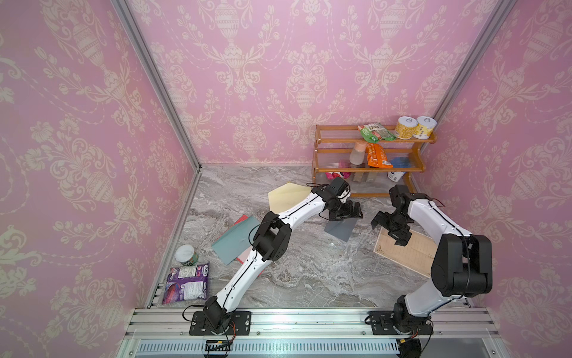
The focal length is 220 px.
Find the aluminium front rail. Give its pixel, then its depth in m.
(481, 338), 0.727 m
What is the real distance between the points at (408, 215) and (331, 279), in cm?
38.4
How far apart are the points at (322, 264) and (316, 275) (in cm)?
5.2
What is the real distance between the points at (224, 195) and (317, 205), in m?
0.566
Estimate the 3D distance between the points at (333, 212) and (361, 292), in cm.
30.7
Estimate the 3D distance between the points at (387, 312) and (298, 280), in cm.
32.6
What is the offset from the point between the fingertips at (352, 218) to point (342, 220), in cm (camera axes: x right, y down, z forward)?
-4.0, 1.4, 2.2
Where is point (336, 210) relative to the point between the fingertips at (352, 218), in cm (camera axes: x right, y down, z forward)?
-8.9, -4.4, -9.6
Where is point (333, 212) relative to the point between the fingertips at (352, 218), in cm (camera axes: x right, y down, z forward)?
-10.0, -3.5, -9.0
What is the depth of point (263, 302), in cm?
80.0
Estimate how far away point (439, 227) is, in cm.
51.9
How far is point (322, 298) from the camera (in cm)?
80.7
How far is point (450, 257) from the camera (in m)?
0.459
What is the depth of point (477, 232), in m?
0.819
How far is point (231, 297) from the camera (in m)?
0.650
